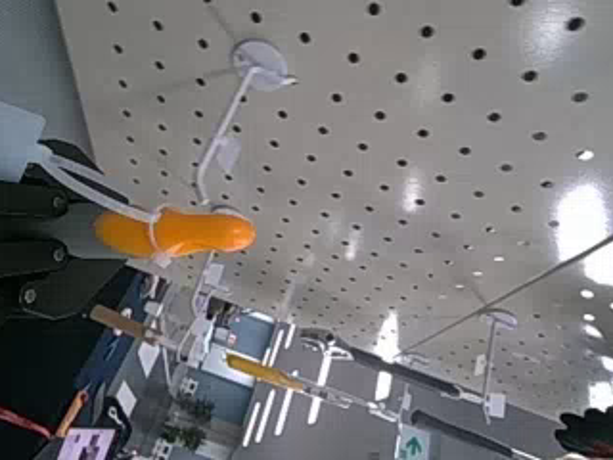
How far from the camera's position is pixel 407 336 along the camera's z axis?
1.678ft

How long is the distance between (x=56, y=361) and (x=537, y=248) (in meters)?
1.590

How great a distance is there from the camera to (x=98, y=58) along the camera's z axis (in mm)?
279

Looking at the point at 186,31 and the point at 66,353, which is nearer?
the point at 186,31

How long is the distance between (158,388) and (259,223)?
14.973 feet

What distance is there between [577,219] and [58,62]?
406 millimetres

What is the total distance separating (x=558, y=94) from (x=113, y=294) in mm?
1685

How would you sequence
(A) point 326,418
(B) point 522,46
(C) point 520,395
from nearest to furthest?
(B) point 522,46, (C) point 520,395, (A) point 326,418

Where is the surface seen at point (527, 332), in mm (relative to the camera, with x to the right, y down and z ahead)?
(226, 105, 426)

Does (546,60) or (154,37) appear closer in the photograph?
(546,60)

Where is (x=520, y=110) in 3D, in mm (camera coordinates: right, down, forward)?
(117, -66, 230)

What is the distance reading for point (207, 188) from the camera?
0.367 meters

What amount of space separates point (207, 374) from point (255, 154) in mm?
4630

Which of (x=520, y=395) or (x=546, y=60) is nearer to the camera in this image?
(x=546, y=60)

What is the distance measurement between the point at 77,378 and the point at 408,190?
1509mm

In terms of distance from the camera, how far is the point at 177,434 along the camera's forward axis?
162.46 inches

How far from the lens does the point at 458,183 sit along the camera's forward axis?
0.931ft

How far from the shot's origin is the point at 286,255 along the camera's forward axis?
427 mm

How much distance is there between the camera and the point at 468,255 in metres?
0.346

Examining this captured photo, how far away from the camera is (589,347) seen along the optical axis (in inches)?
16.35

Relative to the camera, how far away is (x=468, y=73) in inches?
8.69

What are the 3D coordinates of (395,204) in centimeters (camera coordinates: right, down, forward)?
(6.7, -2.0, 31.8)

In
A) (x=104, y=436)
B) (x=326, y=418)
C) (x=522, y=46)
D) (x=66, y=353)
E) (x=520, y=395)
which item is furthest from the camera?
(x=326, y=418)
